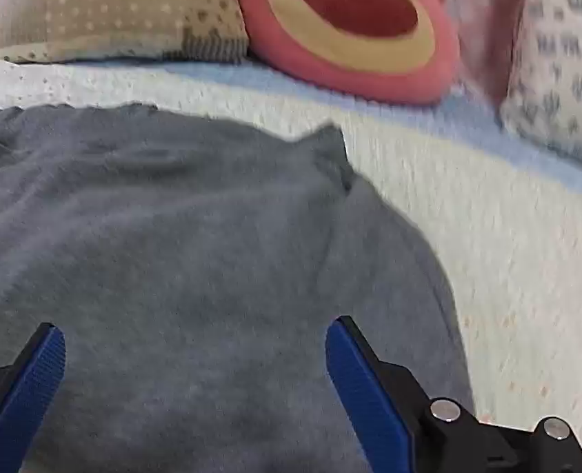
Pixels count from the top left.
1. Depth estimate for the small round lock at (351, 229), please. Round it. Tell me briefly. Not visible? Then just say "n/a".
n/a
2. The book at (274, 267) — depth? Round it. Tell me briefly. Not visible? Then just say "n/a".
n/a
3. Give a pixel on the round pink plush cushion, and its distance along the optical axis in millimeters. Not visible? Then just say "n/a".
(349, 22), 490 mm
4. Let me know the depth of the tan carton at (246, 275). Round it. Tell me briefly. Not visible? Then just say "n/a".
n/a
